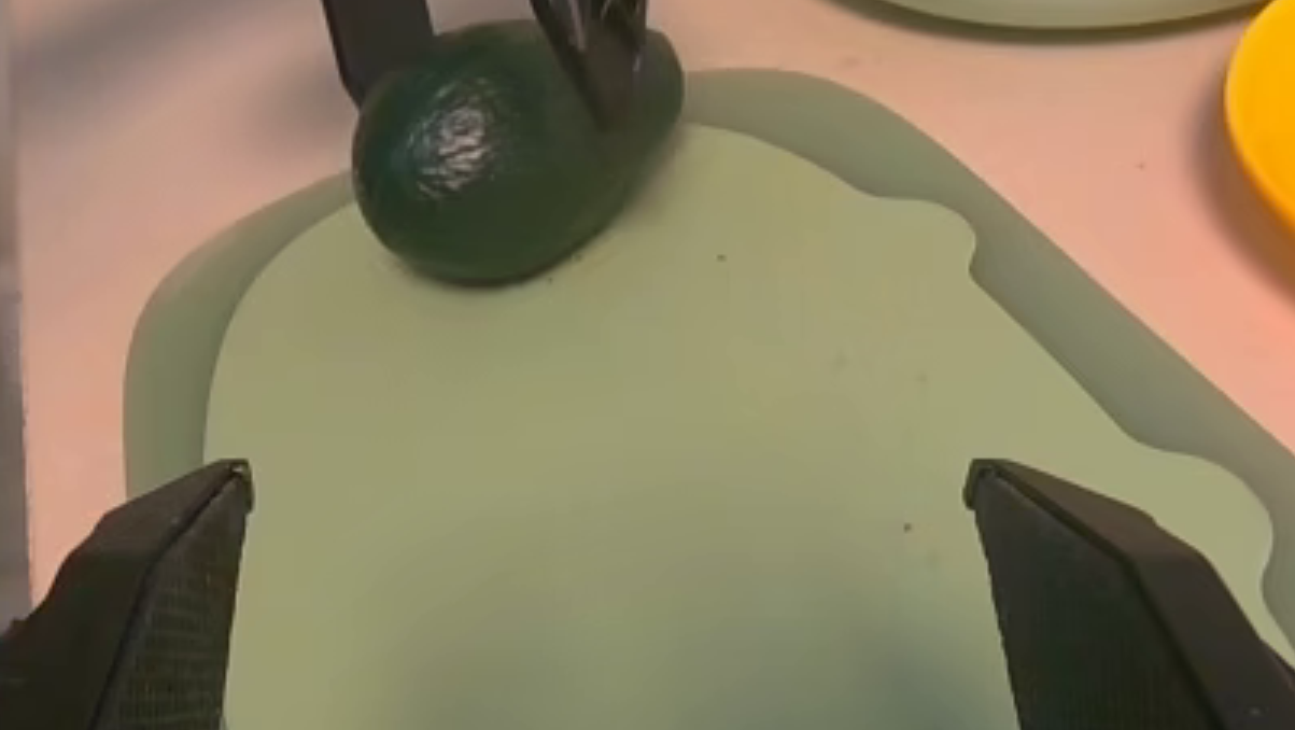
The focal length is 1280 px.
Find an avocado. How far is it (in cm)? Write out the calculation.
Location: (489, 172)
Edge pixels: (353, 153), (653, 153)
Size in the image = 653 - 353 = 300 px
Physical size ≈ 7.5 cm
Distance = focal length · physical size / size in the image = 1280 · 7.5 / 300 = 32.0 cm
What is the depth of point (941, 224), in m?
0.31
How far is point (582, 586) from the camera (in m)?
0.25
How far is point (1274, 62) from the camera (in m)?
0.30
